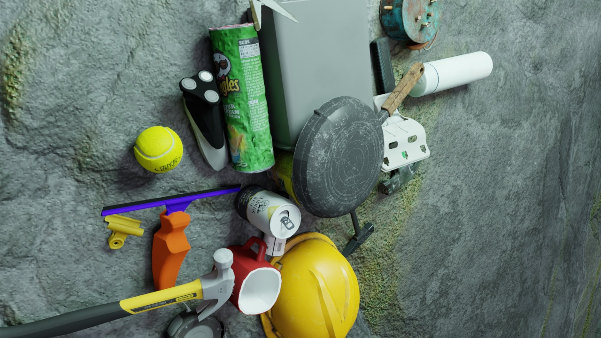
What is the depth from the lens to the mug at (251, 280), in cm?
72.4
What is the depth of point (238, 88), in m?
0.625
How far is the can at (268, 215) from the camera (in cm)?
70.3
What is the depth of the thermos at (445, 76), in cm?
93.5
